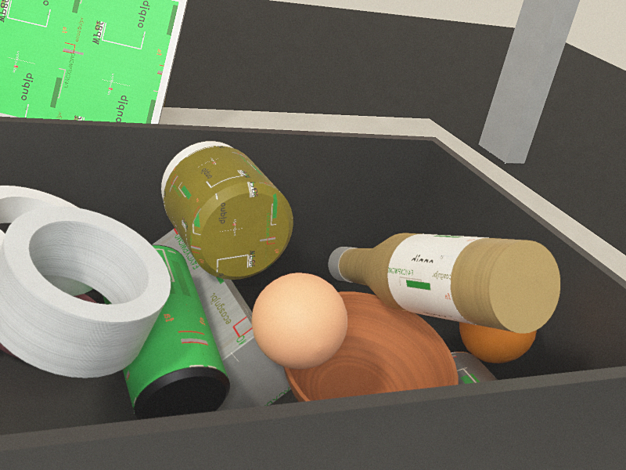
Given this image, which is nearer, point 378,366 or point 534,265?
point 534,265

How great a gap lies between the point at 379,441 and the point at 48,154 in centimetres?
40.5

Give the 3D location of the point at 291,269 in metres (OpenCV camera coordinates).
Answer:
(-0.022, 0.035, 0.908)

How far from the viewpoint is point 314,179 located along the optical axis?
2.841 ft

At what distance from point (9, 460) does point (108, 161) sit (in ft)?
1.356

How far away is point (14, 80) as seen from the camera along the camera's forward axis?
1.117 m

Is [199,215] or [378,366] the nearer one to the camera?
[199,215]

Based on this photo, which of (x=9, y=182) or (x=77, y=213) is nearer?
(x=77, y=213)

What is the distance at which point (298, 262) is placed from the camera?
0.908 metres

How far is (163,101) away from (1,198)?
19.68 inches

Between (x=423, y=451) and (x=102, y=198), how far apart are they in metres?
0.402

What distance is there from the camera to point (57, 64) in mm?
1117

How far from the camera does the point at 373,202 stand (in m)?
0.911

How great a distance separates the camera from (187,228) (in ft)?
2.138

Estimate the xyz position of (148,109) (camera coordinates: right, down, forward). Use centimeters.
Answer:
(-20.9, -16.0, 111.8)

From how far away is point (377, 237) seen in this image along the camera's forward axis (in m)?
0.936

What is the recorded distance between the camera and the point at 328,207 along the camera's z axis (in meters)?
0.889
